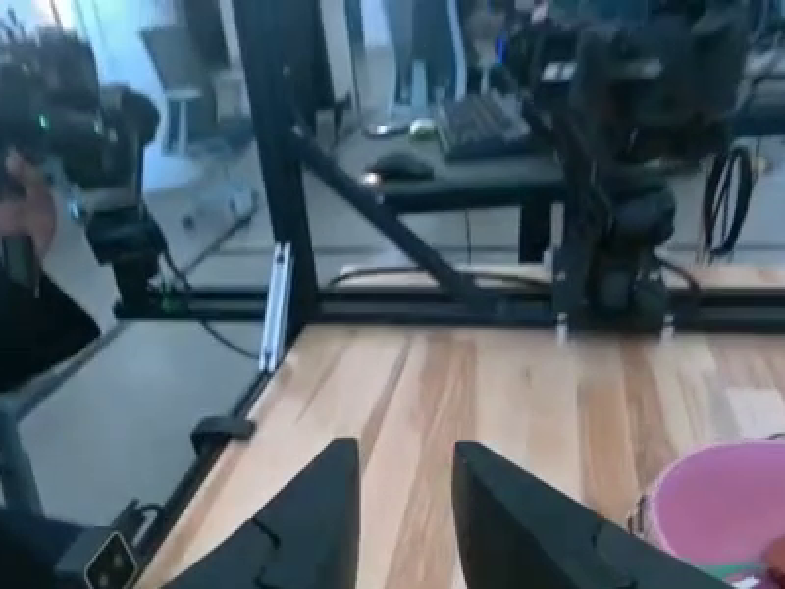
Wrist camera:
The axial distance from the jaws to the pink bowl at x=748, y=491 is 27 cm.
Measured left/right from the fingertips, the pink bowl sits 26 cm to the right.
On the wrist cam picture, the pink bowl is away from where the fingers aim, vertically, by 18 cm down.
